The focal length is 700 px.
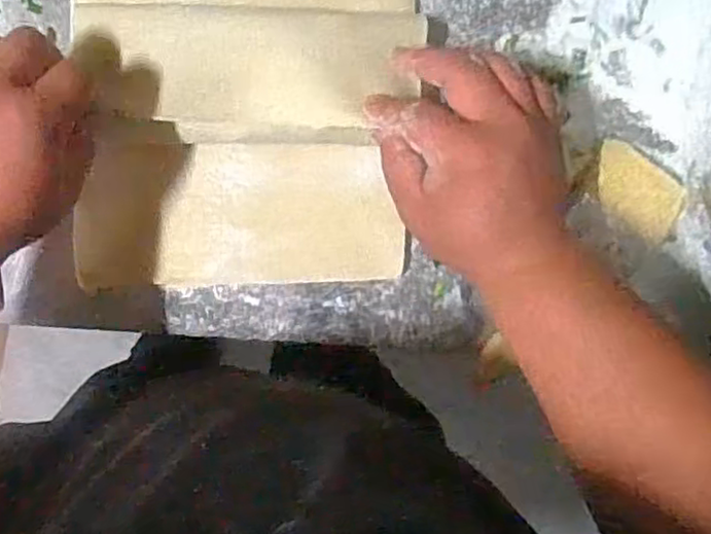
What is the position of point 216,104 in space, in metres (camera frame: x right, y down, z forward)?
(-0.088, -0.102, 0.424)

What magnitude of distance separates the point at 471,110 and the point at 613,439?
0.587ft

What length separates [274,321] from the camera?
50.4 cm

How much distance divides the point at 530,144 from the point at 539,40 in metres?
0.15

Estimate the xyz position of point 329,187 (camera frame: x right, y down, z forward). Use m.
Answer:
(-0.021, -0.055, 0.481)

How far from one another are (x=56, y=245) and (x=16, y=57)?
6.70 inches

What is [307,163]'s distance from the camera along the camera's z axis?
1.549 ft

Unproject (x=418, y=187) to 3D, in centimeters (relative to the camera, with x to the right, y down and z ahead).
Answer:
(3.2, -4.6, 40.5)

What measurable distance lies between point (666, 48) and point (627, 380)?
27.0 centimetres

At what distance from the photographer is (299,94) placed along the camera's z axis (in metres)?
0.43

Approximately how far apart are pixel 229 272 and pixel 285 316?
0.180 feet

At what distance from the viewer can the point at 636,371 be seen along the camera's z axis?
377mm

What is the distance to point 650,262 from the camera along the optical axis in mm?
538

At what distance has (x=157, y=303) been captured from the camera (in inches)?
18.90

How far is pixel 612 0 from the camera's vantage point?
51.7 cm

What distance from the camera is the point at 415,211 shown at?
0.41 m

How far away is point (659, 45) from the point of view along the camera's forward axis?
52.9cm
